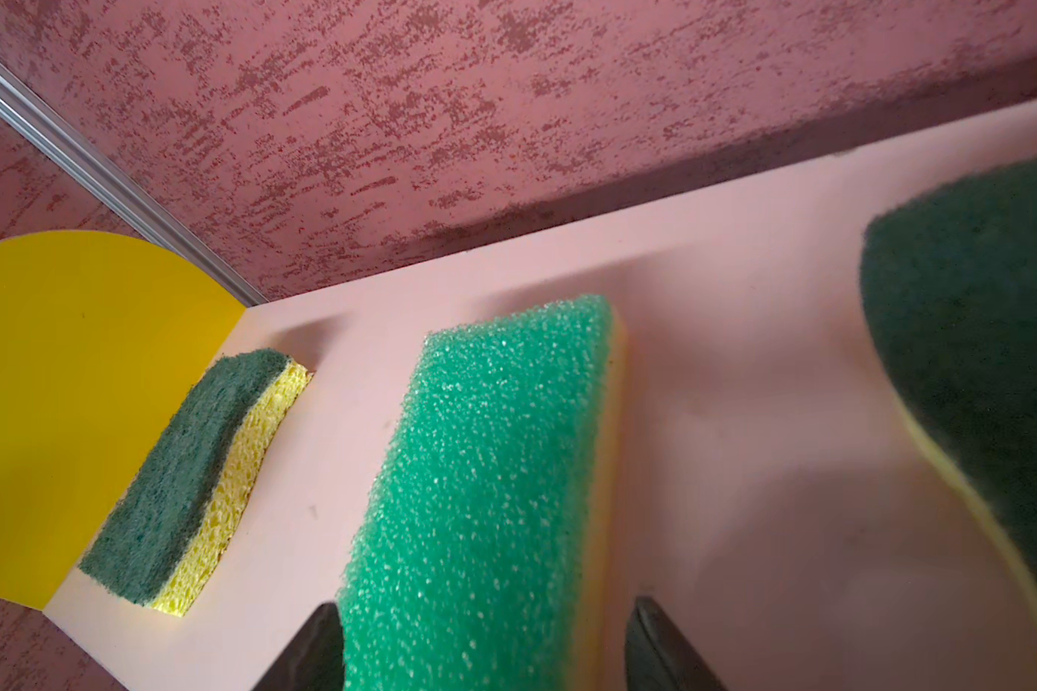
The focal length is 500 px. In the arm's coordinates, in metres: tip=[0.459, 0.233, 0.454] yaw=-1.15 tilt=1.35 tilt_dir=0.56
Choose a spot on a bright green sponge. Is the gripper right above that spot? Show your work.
Bright green sponge: pixel (483, 469)
Spot straight below the gripper: (502, 656)
Error right in the image ≈ -0.003 m
Error up in the image ≈ 0.041 m
Image right, in the arm's axes = (cos(yaw), sin(yaw)) = (cos(-1.15), sin(-1.15)) = (0.408, -0.913)
Image up, in the arm's axes = (-sin(yaw), cos(yaw)) = (0.913, 0.408)
Move = error right × image right + error up × image up = -0.003 × (0.408, -0.913) + 0.041 × (0.913, 0.408) = (0.036, 0.019) m
Goal = tip + move = (0.459, 0.233) + (0.036, 0.019) = (0.495, 0.252) m
Distance to move = √(0.036² + 0.019²) = 0.041 m
Lined up (within 0.02 m)? 0.041 ≥ 0.02, so no
